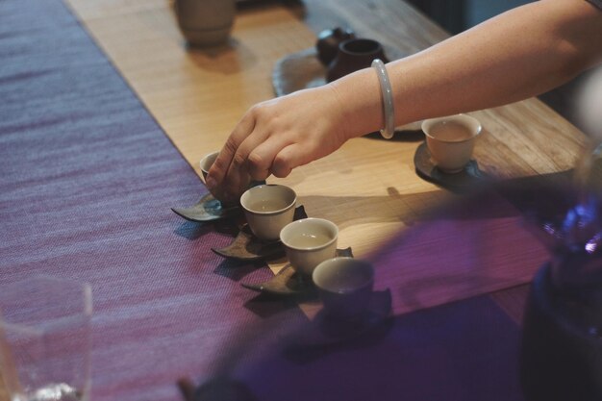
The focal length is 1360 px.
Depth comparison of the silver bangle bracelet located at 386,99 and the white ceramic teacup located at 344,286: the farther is the silver bangle bracelet.
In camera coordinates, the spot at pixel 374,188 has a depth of one hundred forty-one centimetres.
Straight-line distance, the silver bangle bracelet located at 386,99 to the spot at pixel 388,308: twenty-five centimetres.
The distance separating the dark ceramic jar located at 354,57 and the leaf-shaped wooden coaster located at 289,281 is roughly thirty-seven centimetres.
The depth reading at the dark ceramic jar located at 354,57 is one hundred fifty-two centimetres.
